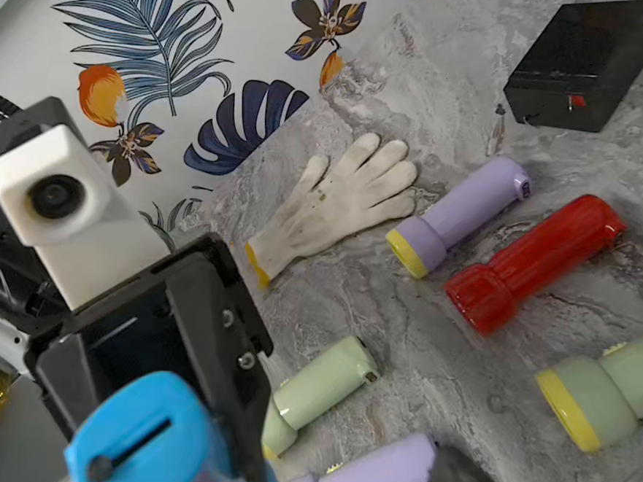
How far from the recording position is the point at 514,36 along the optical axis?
58.9cm

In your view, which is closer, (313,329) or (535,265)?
(535,265)

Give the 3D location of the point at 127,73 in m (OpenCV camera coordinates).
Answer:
(-0.284, -0.229, 0.660)

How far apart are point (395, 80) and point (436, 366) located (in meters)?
0.366

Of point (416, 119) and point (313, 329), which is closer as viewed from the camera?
point (313, 329)

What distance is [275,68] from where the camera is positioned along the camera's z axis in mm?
761

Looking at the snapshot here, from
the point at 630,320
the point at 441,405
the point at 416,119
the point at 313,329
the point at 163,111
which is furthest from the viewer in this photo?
the point at 163,111

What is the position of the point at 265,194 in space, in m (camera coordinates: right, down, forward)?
(-0.082, -0.062, 0.678)

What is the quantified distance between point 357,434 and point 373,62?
0.476m

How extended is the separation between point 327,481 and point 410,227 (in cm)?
20.3

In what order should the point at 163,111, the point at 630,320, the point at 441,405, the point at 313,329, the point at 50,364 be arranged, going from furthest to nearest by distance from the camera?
1. the point at 163,111
2. the point at 313,329
3. the point at 441,405
4. the point at 630,320
5. the point at 50,364

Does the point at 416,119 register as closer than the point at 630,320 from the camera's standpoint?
No

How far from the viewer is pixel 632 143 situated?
45.2 centimetres

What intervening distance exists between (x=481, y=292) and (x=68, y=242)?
1.010ft

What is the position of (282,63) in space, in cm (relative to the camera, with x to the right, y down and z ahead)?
(-6.5, -26.3, 76.2)

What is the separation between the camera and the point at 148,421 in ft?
0.396

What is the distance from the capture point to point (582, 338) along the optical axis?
15.50 inches

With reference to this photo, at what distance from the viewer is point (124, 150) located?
0.716m

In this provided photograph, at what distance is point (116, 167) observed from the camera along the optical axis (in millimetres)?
722

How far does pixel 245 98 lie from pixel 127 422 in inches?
27.51

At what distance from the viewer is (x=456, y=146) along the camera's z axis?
546 millimetres

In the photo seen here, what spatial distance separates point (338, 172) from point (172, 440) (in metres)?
0.508

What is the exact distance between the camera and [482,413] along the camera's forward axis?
0.396m
